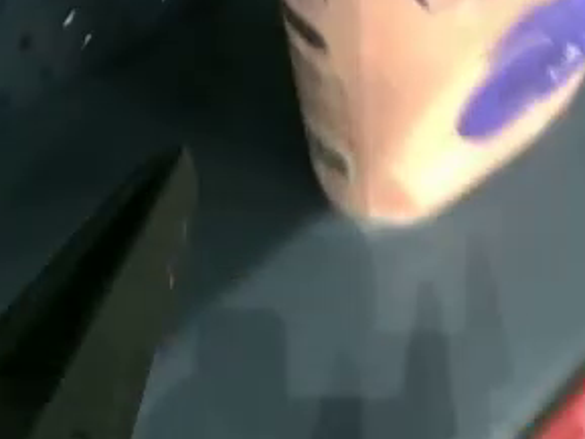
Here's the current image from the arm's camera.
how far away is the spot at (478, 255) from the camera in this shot approx. 30.6cm
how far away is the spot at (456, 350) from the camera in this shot approx. 28.8cm
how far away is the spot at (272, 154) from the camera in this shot approx. 35.5cm
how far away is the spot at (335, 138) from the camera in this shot approx. 25.7cm
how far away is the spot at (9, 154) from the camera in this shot approx. 38.2cm
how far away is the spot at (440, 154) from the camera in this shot approx. 25.9cm
